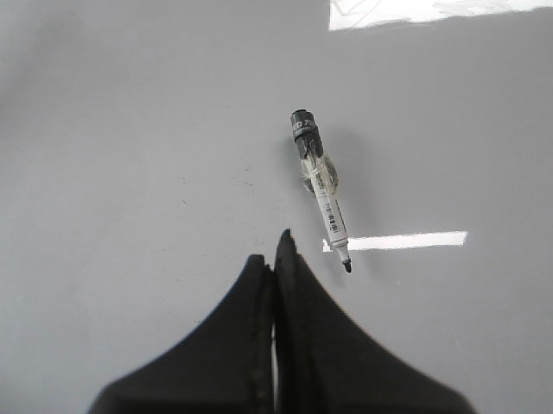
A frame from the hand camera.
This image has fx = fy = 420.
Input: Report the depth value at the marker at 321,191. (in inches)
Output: 13.4 in.
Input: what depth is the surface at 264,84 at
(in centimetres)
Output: 38.7 cm.
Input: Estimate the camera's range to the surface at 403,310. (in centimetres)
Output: 34.0 cm.
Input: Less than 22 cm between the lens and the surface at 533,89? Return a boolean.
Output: False
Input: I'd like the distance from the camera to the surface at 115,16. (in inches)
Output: 16.1 in.
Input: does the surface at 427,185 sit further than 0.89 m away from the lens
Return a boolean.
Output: False
